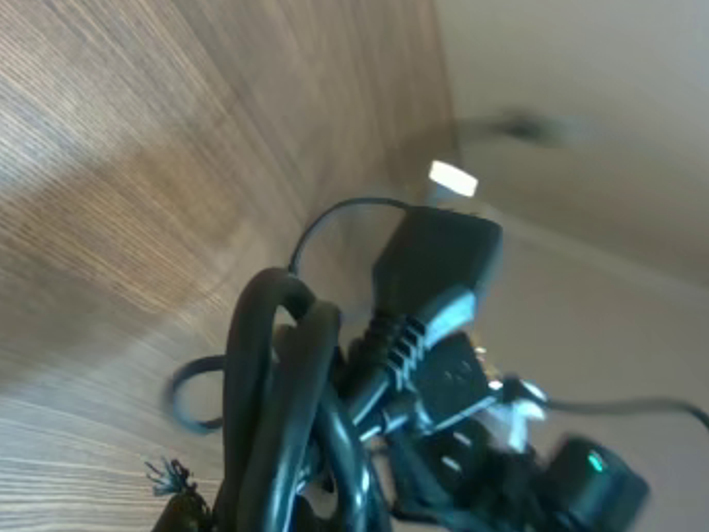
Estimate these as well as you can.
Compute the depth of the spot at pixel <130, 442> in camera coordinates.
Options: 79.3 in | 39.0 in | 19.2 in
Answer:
19.2 in
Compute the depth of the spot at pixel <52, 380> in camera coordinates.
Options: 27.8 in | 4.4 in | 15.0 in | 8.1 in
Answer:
15.0 in
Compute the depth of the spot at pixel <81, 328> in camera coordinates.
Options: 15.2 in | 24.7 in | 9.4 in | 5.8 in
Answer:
15.2 in
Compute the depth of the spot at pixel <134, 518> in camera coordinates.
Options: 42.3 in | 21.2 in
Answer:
21.2 in
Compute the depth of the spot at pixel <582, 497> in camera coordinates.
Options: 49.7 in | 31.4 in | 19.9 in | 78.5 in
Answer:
19.9 in
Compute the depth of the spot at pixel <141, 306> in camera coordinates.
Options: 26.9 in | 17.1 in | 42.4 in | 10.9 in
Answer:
17.1 in
